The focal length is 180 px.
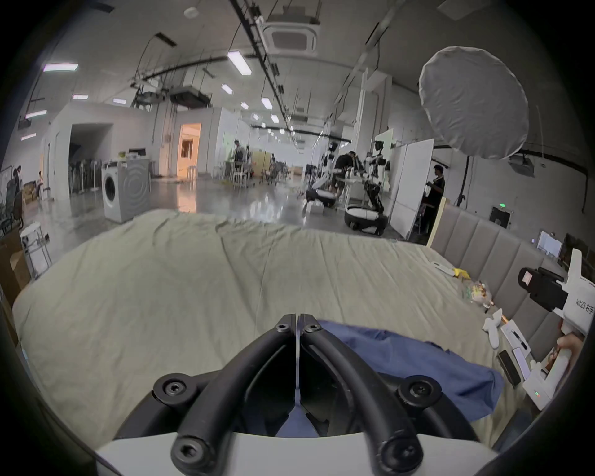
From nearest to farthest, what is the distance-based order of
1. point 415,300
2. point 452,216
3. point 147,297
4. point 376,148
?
1. point 147,297
2. point 415,300
3. point 452,216
4. point 376,148

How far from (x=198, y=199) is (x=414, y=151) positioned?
14.419 feet

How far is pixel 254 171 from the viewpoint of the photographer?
6452 mm

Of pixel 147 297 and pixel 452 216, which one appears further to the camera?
pixel 452 216

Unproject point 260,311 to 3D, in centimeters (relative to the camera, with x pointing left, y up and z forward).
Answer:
(8.7, -17.3, 38.9)

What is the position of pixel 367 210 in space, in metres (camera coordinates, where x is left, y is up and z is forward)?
(-1.096, 0.439, 2.634)

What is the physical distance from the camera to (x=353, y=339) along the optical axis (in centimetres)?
34.7

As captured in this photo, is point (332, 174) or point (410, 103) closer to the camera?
point (332, 174)

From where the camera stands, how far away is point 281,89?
5541 mm

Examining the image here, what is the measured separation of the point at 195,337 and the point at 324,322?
291 millimetres

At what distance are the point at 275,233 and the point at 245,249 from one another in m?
0.22

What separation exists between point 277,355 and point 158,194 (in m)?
4.93

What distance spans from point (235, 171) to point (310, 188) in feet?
9.44

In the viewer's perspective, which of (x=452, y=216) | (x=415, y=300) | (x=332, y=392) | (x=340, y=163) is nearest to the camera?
(x=332, y=392)

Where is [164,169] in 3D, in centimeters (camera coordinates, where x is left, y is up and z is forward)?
(529.6, 275.0, 534.4)

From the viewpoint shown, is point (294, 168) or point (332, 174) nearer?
point (332, 174)

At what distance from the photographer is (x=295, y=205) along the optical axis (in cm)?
384.0

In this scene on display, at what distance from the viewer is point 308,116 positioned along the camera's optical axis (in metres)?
6.37

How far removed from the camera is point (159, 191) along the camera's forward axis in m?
3.57

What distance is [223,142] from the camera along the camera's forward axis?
19.617 feet

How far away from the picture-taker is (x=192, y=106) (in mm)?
4780

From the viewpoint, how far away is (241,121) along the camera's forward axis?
623.9cm

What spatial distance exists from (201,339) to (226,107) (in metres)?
8.43
